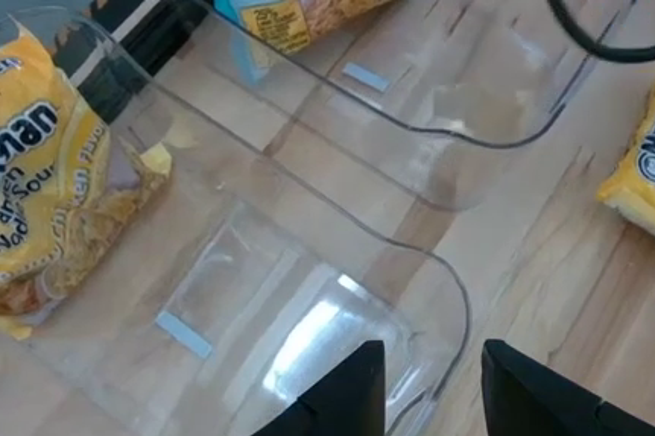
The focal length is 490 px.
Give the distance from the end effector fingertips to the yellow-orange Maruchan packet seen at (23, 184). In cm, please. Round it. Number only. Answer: 22
